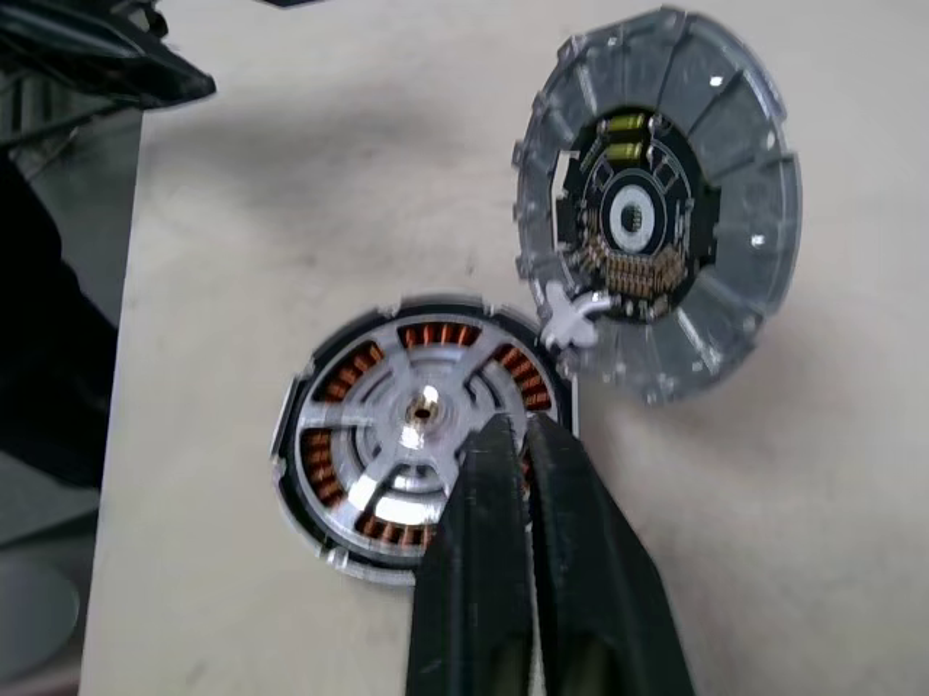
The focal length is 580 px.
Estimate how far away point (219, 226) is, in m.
0.270
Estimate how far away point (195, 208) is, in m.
0.283
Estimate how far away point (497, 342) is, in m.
0.172
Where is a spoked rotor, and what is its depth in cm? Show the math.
Pixel: (365, 454)
Endpoints: (299, 528), (518, 315)
Size in the image = sqrt((518 - 299)^2 + (528 - 315)^2) = 305 px
Actual size: about 8.8 cm
Distance from the camera = focal length * actual size / size in the image = 580 * 8.8 / 305 = 16.7 cm
